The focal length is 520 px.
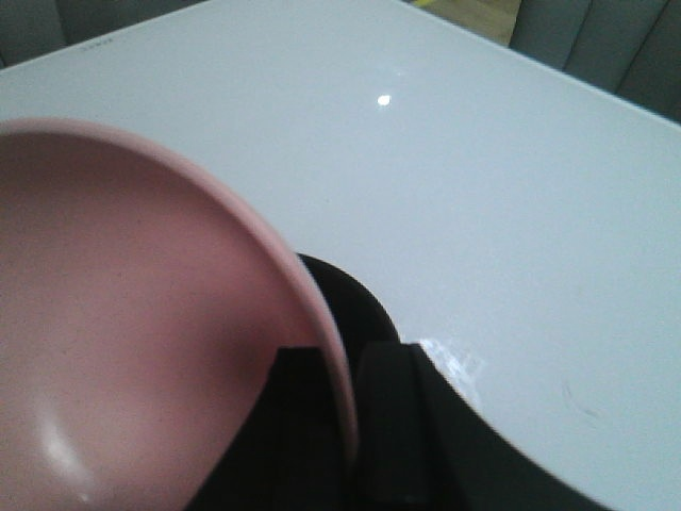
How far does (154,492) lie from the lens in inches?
6.30

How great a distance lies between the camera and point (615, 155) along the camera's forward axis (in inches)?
21.40

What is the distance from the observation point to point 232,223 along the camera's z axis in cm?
14.4

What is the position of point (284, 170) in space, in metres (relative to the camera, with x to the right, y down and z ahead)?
(-0.052, -0.071, 0.513)

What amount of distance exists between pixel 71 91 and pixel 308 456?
61.5 centimetres

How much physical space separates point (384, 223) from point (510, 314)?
133 mm

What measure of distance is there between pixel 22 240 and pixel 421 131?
1.543 feet

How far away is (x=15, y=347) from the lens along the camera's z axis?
154 millimetres

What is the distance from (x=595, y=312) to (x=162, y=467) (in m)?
0.362

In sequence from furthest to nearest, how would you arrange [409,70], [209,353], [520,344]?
1. [409,70]
2. [520,344]
3. [209,353]

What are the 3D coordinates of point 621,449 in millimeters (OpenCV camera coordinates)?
(186, 135, 345)

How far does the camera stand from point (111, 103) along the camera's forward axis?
57.1cm

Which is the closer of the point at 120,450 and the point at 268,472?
the point at 268,472

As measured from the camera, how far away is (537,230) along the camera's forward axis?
0.472 m

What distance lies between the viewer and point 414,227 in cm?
46.9

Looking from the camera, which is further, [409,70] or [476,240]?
[409,70]

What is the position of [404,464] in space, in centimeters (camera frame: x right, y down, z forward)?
(1.0, 3.3, 7.8)

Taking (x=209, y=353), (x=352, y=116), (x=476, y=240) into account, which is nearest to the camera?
(x=209, y=353)

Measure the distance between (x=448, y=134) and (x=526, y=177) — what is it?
94 mm

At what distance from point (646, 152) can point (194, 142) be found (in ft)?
1.532

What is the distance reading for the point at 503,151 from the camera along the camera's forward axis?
543 mm

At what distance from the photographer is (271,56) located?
648 millimetres
